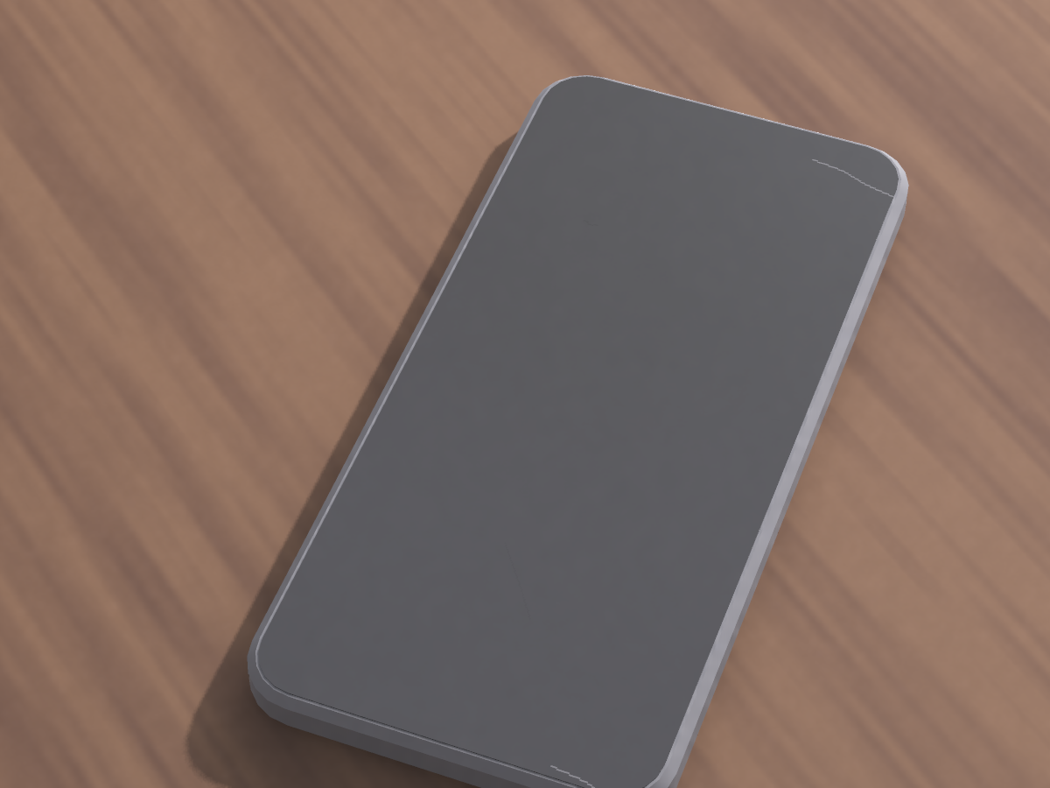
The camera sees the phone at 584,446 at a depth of 49.4 cm.
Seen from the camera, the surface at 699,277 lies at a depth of 51.8 cm.
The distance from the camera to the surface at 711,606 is 47.3 cm.
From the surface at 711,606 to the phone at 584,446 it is 3.9 cm.
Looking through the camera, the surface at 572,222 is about 52.7 cm away.
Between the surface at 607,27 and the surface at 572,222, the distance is 6.1 cm.
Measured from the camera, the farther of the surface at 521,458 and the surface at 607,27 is the surface at 607,27.
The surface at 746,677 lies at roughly 47.4 cm from the camera.
